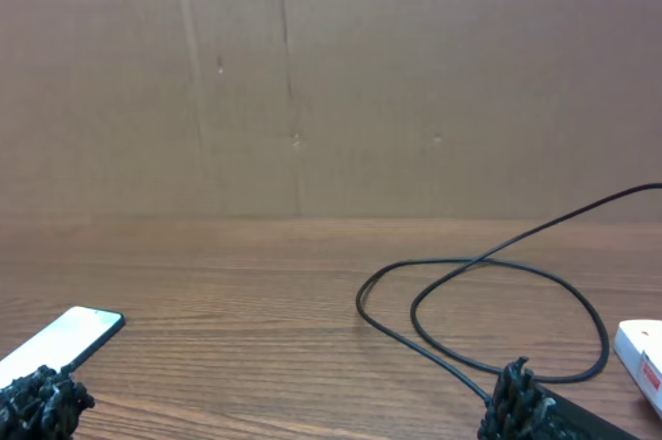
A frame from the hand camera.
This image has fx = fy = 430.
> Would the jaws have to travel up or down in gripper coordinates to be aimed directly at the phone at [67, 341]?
Down
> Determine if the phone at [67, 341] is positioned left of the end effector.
Yes
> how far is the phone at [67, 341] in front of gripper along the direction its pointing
26.1 cm
